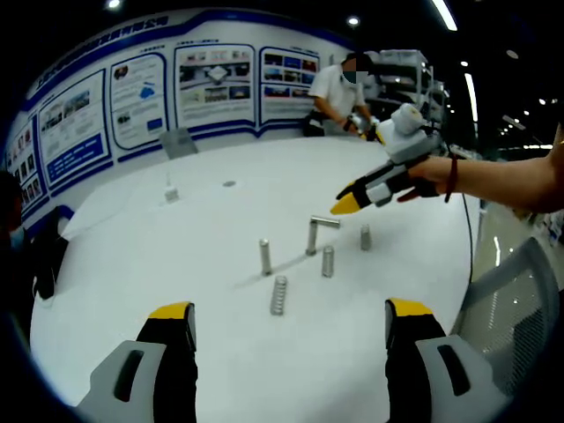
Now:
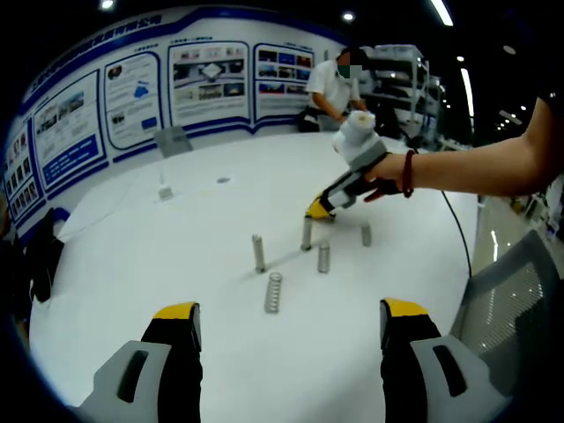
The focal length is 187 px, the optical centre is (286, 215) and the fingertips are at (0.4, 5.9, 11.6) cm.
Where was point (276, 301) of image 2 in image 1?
[281, 304]
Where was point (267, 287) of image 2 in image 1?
[272, 290]
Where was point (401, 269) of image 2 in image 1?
[404, 273]
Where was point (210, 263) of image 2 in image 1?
[215, 266]
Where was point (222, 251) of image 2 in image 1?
[228, 255]
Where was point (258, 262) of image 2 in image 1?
[264, 265]
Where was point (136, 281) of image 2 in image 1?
[140, 282]
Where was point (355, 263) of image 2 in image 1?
[359, 267]
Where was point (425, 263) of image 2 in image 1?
[428, 267]
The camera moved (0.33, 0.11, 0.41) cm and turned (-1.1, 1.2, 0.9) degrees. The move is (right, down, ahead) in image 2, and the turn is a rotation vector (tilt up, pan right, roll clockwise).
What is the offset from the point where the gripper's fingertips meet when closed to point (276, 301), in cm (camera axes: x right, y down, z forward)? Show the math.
Same point in image 1: (281, 304)
Lens distortion: small
Without the rotation = (281, 304) rotated by (1.1, -1.2, -0.9) degrees = (278, 300)
Disparity in x = 278 - 276 = 2 px, too small to triangulate
Depth by eye ~ 20.5 cm
Right of the camera ~ -1.2 cm
Down from the camera ~ 10.2 cm
Offset = (right, down, depth) - fingertips = (-1.2, 10.2, 20.5) - (0.4, 5.9, 11.6) = (-1.6, 4.3, 8.9) cm
Is that point where the fingertips would close? no
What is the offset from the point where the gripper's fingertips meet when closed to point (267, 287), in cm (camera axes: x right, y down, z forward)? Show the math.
Same point in image 1: (272, 290)
Lens distortion: small
Without the rotation = (272, 290) rotated by (1.1, -1.2, -0.9) degrees = (269, 286)
Disparity in x = 269 - 267 = 2 px, too small to triangulate
Depth by eye ~ 22.4 cm
Right of the camera ~ -2.4 cm
Down from the camera ~ 9.1 cm
Offset = (right, down, depth) - fingertips = (-2.4, 9.1, 22.4) - (0.4, 5.9, 11.6) = (-2.8, 3.2, 10.8) cm
Is that point where the fingertips would close? no
